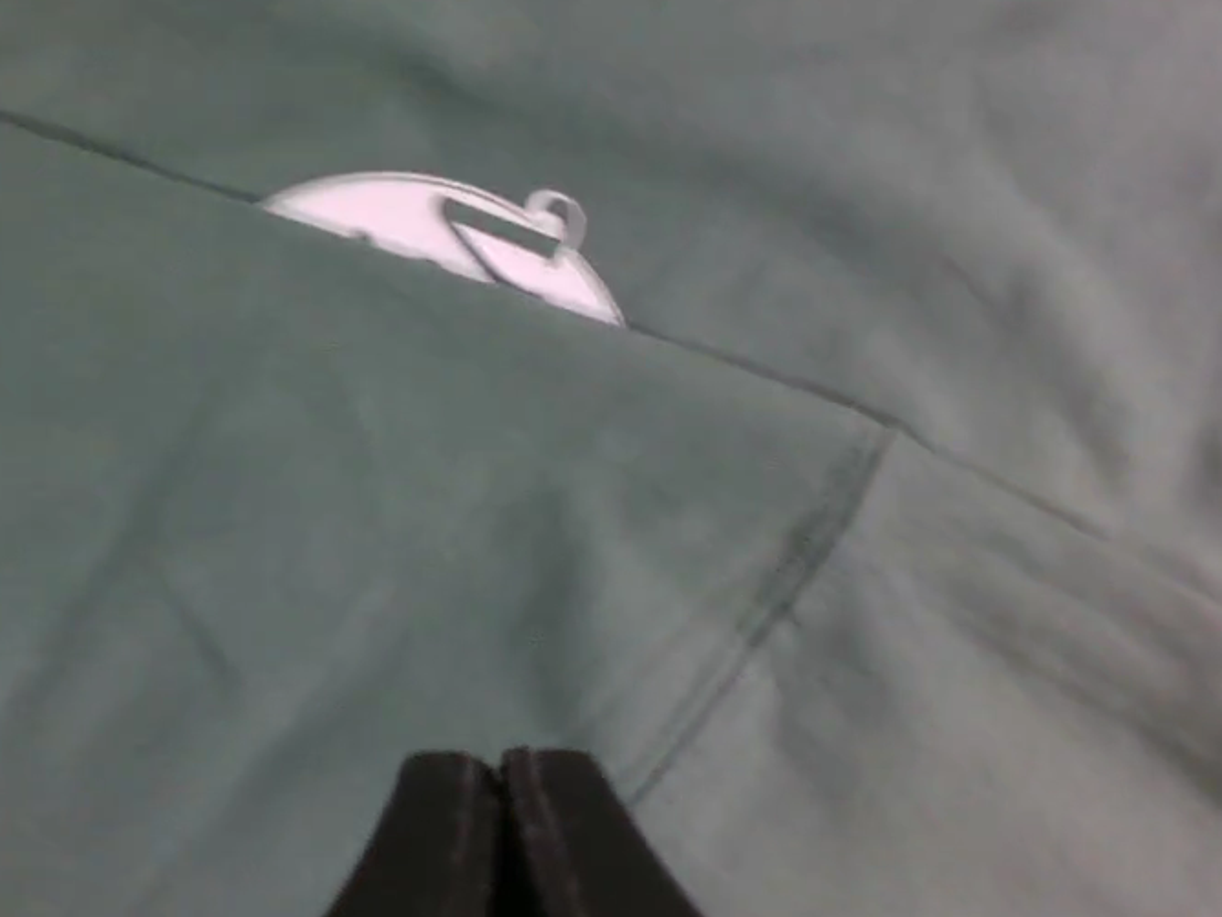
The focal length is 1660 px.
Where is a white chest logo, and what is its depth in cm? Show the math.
Position in the image: (449, 237)
Edges: (442, 268), (469, 185)
Span in pixels = √((469 - 442)² + (268 - 185)²) = 87 px
Actual span ≈ 1.4 cm
Distance from the camera = focal length × actual span / span in pixels = 1660 × 1.4 / 87 = 26.7 cm
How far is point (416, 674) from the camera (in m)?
0.255
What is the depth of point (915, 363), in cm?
26.1
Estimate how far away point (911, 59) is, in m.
0.264
